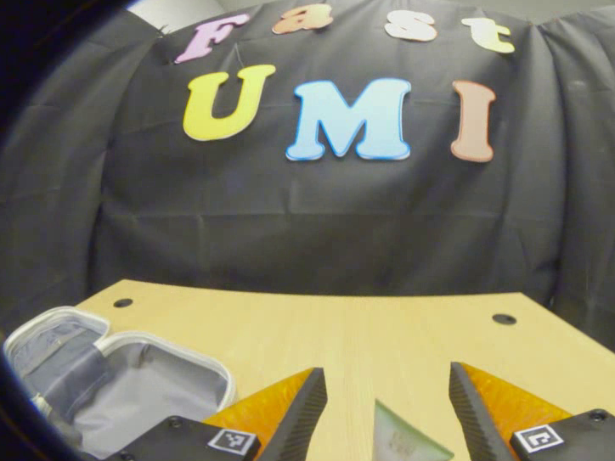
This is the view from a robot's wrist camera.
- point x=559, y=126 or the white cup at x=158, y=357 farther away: Can't see any white cup
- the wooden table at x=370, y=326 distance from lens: 505 millimeters
